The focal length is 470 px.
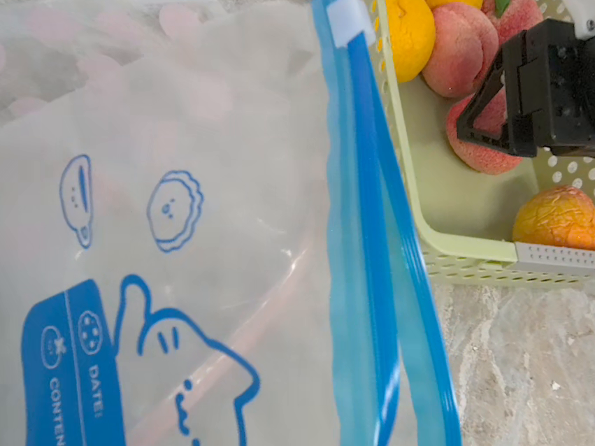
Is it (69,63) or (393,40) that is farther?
(393,40)

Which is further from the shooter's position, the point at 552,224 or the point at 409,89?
the point at 409,89

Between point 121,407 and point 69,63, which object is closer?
point 121,407

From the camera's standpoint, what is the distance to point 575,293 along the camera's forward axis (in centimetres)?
36.3

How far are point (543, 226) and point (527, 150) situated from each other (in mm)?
70

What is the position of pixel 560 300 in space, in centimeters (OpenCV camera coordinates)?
(21.5, 6.0, 35.4)

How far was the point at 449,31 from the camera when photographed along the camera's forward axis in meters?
0.352

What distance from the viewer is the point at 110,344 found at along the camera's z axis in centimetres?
16.5

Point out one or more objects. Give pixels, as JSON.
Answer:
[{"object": "zip-top bag", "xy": [155, 259]}]

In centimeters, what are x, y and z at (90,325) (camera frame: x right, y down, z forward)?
(-6.9, 3.3, 17.2)

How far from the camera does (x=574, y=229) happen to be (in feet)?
0.999

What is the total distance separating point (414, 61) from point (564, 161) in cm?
15.6

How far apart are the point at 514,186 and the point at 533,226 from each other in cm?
6.9

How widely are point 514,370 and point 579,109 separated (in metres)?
0.169

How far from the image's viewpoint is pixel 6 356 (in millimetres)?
214

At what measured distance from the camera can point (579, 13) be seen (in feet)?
0.856

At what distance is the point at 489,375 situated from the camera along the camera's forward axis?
0.301 m

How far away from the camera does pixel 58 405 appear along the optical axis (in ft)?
0.567
